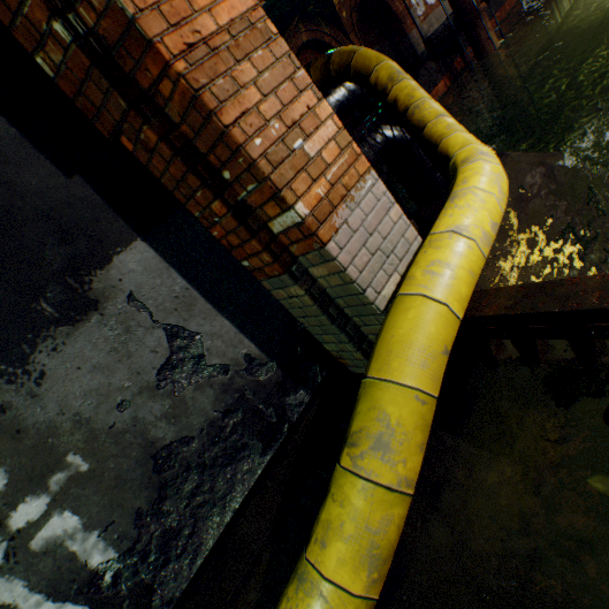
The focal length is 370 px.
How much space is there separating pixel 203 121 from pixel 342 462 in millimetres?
1828

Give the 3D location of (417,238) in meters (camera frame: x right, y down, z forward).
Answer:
(0.78, -0.44, 2.49)

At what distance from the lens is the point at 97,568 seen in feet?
6.50

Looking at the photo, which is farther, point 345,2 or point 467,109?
point 467,109

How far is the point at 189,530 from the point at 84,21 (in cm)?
268

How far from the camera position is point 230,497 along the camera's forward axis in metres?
2.38

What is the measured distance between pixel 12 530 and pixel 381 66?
5460 millimetres

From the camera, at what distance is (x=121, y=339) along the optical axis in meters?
2.13

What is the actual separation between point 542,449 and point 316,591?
1298 mm

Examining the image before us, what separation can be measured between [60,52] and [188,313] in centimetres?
138

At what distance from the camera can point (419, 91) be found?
4259mm

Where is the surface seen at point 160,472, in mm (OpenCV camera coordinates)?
(-838, 992, 2181)

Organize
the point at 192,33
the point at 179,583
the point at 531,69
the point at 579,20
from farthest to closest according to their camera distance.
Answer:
1. the point at 579,20
2. the point at 531,69
3. the point at 179,583
4. the point at 192,33

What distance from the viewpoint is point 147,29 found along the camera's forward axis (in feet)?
5.38

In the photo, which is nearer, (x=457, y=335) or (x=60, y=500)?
(x=60, y=500)

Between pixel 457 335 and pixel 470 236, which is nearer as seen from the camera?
pixel 470 236

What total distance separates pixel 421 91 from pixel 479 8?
15216 millimetres

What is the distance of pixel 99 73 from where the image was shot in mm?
1791

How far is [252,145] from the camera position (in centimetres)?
190

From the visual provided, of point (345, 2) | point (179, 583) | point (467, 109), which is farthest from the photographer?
point (467, 109)

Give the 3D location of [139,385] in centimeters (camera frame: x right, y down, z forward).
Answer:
(-94, 47, 217)

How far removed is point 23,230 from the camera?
1.93 meters

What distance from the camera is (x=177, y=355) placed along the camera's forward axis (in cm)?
229
